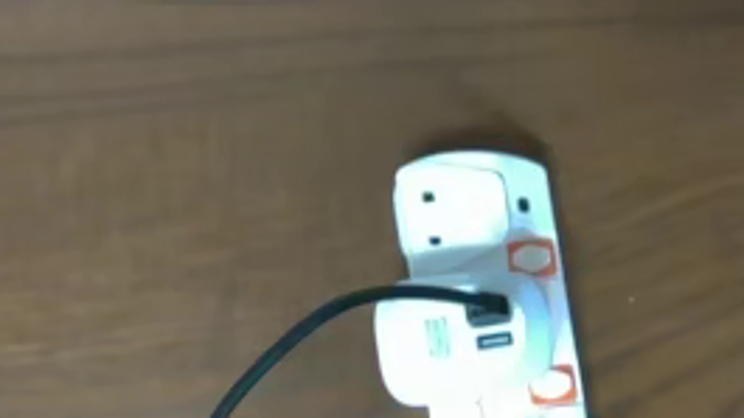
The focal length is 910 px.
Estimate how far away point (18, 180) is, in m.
0.444
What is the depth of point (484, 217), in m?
0.385
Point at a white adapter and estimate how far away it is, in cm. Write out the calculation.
Position in the image: (475, 363)
Endpoints: (427, 408), (582, 382)
Span in the image = √((582 − 427)² + (408 − 382)²) = 157 px
Real span ≈ 6.6 cm
Depth = focal length × real span / span in the image = 910 × 6.6 / 157 = 38.3 cm
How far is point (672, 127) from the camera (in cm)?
41.2
